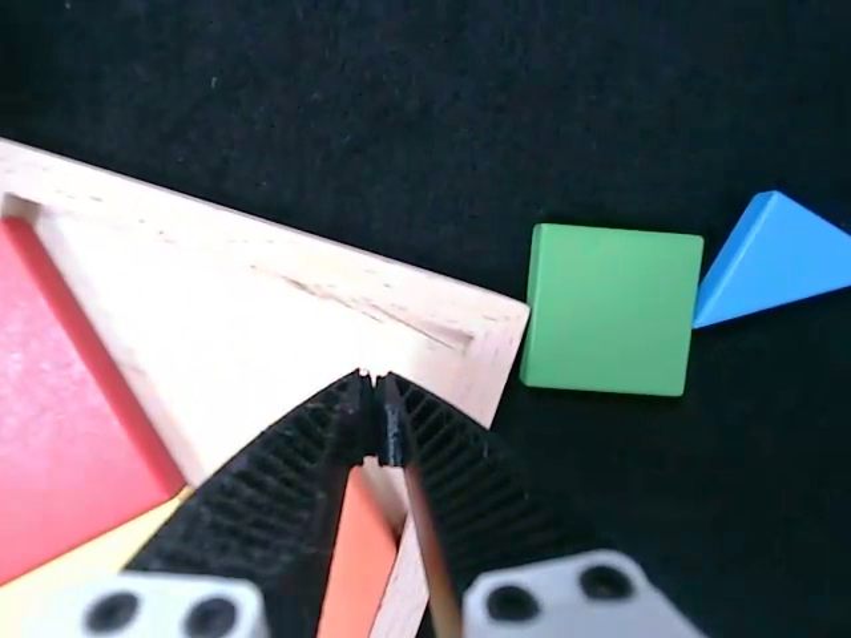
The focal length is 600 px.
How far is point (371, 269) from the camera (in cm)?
12.9
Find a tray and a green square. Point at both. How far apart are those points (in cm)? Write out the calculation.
Tray: pixel (267, 251), depth ≈ 12.8 cm
Green square: pixel (610, 310), depth ≈ 13.1 cm
Gap in the image plane ≈ 7.5 cm
Depth gap = 13.1 − 12.8 = 0.3 cm
Total distance = √(gap in the image plane² + depth gap²) = √(7.5² + 0.3²) = 7.5 cm
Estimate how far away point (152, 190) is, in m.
0.126
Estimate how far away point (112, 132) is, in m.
0.132
